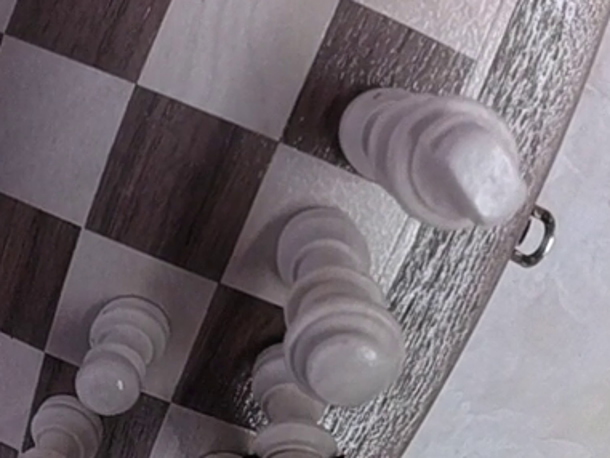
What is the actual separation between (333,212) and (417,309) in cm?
2.9

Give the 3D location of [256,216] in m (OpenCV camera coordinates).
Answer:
(-0.009, -0.002, 0.110)

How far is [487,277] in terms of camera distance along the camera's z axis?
11.8cm

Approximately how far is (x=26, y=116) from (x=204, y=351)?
61mm

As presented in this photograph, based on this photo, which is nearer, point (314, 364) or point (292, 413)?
point (314, 364)

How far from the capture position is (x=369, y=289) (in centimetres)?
7.7

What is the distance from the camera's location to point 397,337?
0.226 ft

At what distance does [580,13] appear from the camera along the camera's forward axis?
10.5cm

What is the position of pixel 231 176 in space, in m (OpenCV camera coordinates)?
(-0.014, -0.010, 0.108)

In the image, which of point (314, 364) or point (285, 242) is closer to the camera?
point (314, 364)

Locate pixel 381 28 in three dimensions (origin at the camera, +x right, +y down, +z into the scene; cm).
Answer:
(1.5, -3.8, 10.3)

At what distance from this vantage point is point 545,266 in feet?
0.473

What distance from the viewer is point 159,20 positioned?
0.325 ft

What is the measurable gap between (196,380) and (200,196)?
40mm

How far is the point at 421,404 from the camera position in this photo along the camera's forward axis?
12.5cm

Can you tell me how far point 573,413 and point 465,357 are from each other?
47mm

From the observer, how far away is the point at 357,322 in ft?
0.221

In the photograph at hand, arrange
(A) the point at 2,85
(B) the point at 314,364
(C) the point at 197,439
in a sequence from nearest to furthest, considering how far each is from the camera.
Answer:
(B) the point at 314,364 → (A) the point at 2,85 → (C) the point at 197,439

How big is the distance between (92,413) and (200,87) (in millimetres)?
74

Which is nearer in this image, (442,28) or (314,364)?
(314,364)

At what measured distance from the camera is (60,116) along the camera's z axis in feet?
0.334

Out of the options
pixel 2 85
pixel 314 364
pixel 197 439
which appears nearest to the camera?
pixel 314 364

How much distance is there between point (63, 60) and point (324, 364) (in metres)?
0.076
